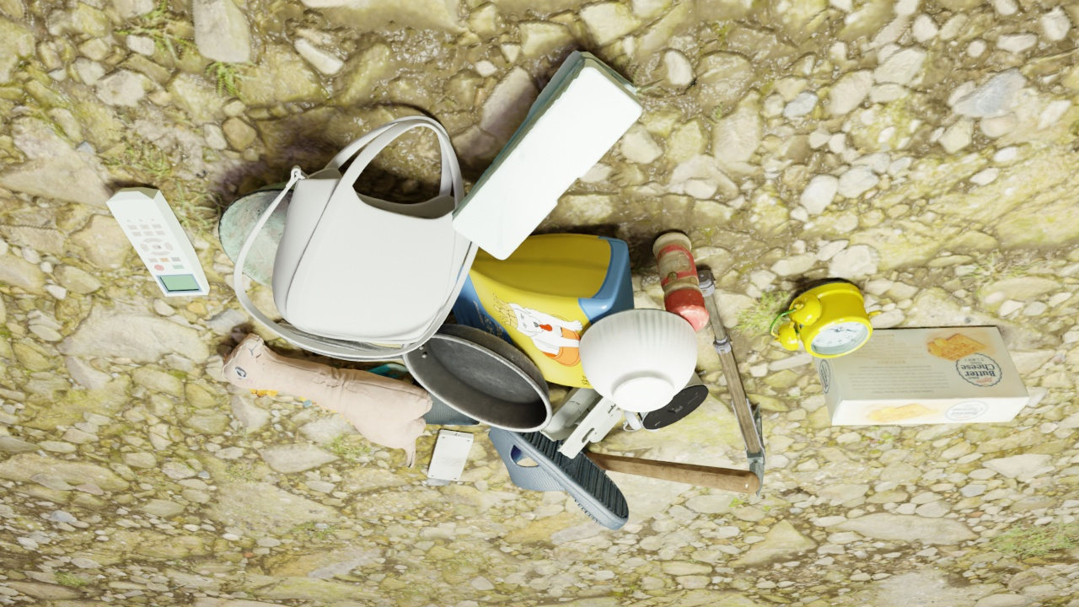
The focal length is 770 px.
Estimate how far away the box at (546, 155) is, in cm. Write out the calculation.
Opposite edges: (615, 71), (480, 249)
Actual size parallel to the image plane ≈ 19.8 cm
Size in the image = sqrt((615 - 480)^2 + (249 - 71)^2) = 223 px
Depth = focal length * actual size / size in the image = 770 * 19.8 / 223 = 68.4 cm
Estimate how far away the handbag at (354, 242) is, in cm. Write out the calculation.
Opposite edges: (389, 121), (389, 359)
Actual size parallel to the image plane ≈ 22.0 cm
Size in the image = 359 - 121 = 238 px
Depth = focal length * actual size / size in the image = 770 * 22.0 / 238 = 71.2 cm
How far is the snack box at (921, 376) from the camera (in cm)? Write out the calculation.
Opposite edges: (818, 376), (1018, 372)
Actual size parallel to the image plane ≈ 23.5 cm
Size in the image = sqrt((1018 - 818)^2 + (376 - 372)^2) = 200 px
Depth = focal length * actual size / size in the image = 770 * 23.5 / 200 = 90.5 cm
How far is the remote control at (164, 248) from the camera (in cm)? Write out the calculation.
Opposite edges: (126, 187), (196, 295)
Actual size parallel to the image plane ≈ 13.6 cm
Size in the image = sqrt((196 - 126)^2 + (295 - 187)^2) = 129 px
Depth = focal length * actual size / size in the image = 770 * 13.6 / 129 = 81.2 cm
